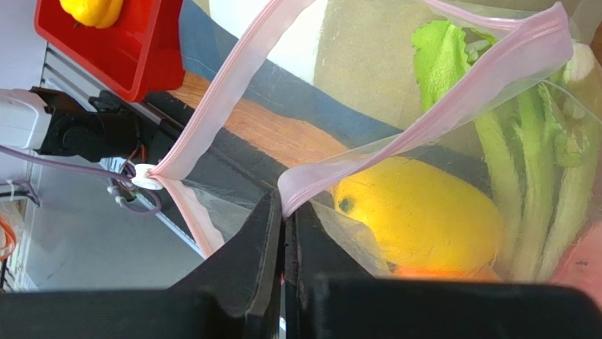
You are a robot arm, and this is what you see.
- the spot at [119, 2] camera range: 25.8 inches
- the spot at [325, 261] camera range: 3.6 inches
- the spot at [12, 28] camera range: 29.7 inches
